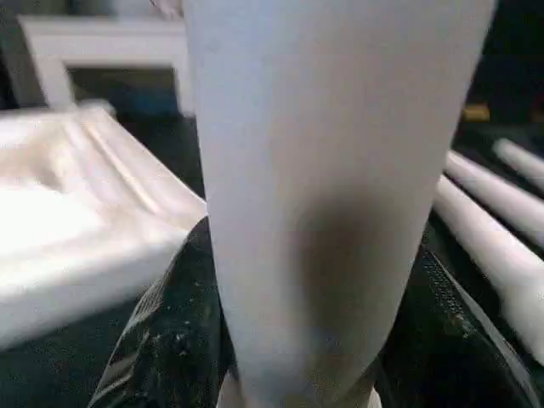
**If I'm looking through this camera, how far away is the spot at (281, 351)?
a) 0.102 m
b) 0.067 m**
b

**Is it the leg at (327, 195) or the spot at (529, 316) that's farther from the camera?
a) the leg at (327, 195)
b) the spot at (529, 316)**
b

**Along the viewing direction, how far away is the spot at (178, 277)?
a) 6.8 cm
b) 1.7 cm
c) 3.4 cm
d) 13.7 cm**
a

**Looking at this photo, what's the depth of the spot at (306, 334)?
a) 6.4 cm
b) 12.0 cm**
a

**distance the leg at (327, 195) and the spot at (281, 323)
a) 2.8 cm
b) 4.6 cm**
a

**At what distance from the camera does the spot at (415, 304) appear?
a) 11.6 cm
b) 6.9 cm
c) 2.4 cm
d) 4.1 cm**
b

